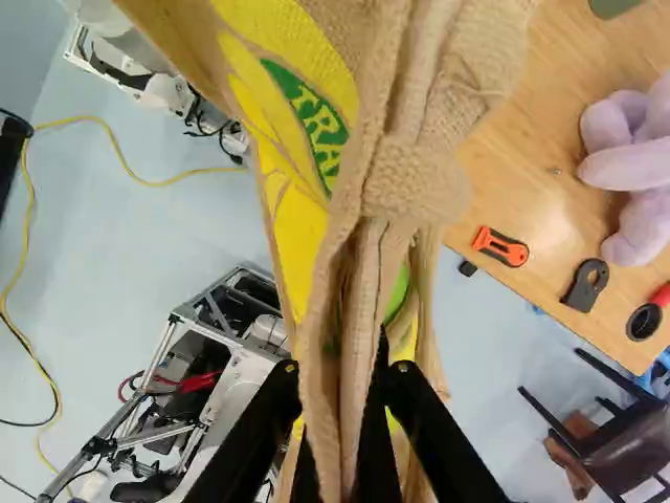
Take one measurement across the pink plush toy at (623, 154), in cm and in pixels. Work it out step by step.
True span: about 30.0 cm
Opposite edges: (623, 90), (623, 265)
Apparent span = 265 - 90 = 175 px
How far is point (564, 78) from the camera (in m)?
0.404
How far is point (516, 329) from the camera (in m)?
1.347
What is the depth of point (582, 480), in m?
1.267
